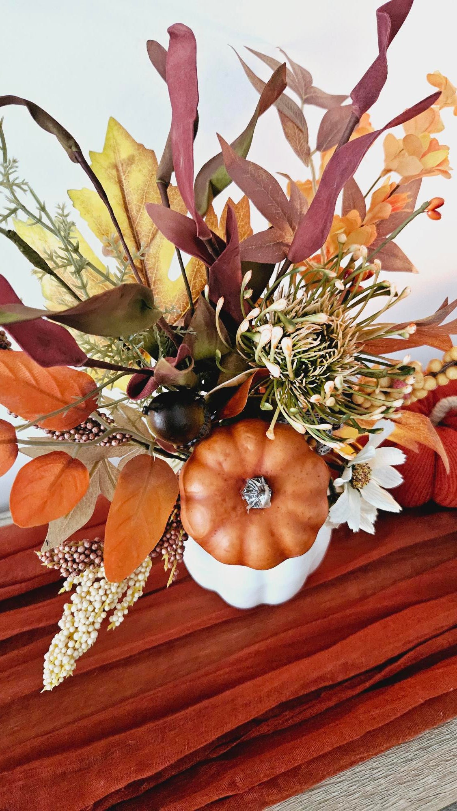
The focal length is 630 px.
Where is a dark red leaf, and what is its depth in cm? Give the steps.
Location: (184, 113)
Edges: (177, 22), (197, 235)
Span in the image = √((197 - 177)² + (235 - 22)²) = 214 px
Physical span ≈ 12.6 cm
Depth = focal length × physical span / span in the image = 630 × 12.6 / 214 = 37.1 cm
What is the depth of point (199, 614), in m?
0.694
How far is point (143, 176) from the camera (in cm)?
50.7
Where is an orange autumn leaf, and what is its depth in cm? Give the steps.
Location: (137, 515)
Edges: (113, 581), (156, 460)
Span in the image = √((156 - 113)² + (581 - 460)²) = 128 px
Physical span ≈ 10.0 cm
Depth = focal length × physical span / span in the image = 630 × 10.0 / 128 = 49.2 cm
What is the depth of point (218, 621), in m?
0.689
